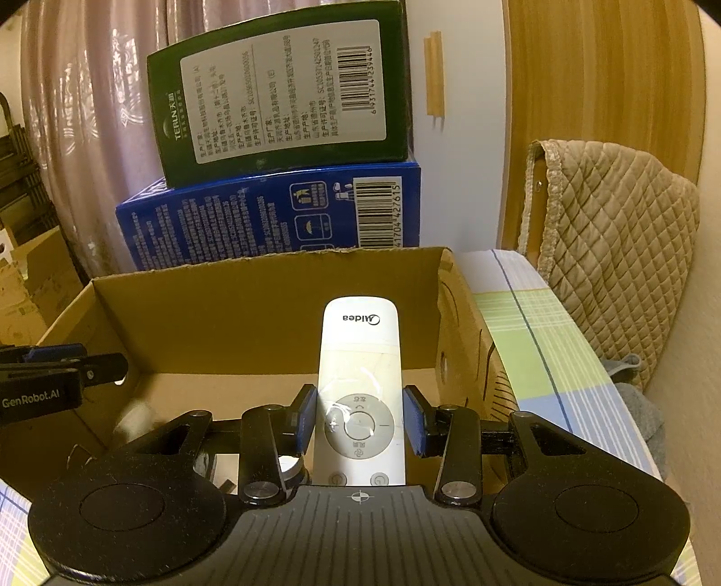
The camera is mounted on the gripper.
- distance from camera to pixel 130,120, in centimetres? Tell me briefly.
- It's 99.4 centimetres away.
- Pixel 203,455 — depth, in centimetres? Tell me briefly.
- Around 7.0 centimetres.
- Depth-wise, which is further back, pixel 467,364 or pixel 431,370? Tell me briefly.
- Pixel 431,370, I'd say.
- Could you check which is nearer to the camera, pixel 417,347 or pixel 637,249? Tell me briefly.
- pixel 417,347
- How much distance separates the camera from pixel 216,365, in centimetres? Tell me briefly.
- Roughly 31.8 centimetres.
